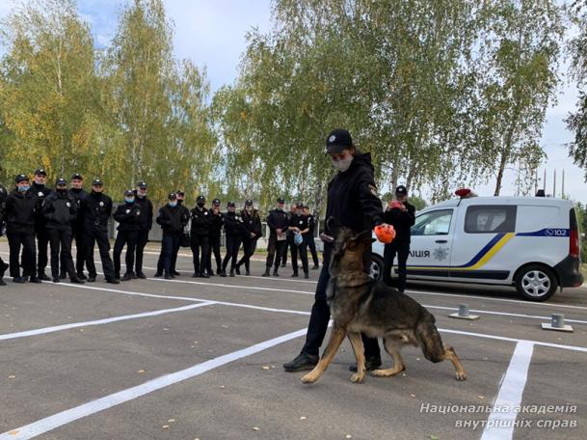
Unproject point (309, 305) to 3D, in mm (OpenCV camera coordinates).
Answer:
(277, 1443, 8454)

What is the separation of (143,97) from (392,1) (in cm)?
1627

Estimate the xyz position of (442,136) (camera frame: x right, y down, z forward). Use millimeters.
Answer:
(6248, -3487, 20881)

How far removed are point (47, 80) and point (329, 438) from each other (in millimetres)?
30962

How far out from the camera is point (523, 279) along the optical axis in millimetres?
10231

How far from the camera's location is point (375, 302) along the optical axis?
14.0ft

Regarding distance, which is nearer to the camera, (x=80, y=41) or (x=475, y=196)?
(x=475, y=196)

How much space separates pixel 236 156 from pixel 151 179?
723cm

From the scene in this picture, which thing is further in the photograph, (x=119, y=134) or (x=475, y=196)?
(x=119, y=134)

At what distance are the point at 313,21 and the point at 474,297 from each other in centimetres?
1796

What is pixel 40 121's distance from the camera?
2801 centimetres

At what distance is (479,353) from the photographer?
5.50 meters

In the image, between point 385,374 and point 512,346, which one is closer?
point 385,374

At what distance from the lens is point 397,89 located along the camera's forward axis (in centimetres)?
2030

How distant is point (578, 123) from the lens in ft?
67.5

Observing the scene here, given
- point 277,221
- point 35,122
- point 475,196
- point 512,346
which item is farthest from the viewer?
point 35,122

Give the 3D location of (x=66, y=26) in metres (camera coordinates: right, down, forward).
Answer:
(-13.44, -11.47, 29.64)

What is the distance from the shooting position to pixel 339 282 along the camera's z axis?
426 centimetres

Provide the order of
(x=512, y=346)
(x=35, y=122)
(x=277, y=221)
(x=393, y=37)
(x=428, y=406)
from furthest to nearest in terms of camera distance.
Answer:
(x=35, y=122) → (x=393, y=37) → (x=277, y=221) → (x=512, y=346) → (x=428, y=406)

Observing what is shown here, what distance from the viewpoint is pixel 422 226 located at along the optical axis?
37.1 ft

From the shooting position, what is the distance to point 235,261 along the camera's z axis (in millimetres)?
13221

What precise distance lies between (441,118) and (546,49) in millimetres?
5629

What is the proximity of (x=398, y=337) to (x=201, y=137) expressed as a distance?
30.0 metres
